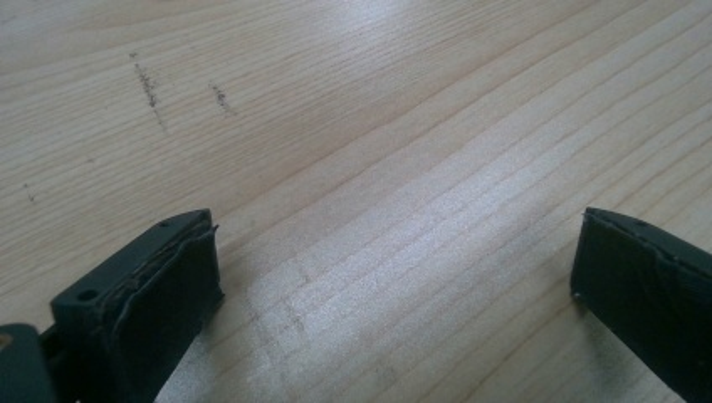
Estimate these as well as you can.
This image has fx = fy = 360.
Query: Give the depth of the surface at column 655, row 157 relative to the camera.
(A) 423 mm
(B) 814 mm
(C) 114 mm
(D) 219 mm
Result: C
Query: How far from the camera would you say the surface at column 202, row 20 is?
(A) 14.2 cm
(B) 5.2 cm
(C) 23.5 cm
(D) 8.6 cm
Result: A
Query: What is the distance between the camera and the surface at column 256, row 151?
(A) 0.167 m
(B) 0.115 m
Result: B
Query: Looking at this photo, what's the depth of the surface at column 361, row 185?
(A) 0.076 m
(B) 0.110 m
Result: B
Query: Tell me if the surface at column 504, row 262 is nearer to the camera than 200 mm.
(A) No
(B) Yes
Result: B
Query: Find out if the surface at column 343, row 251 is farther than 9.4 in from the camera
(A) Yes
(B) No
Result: B
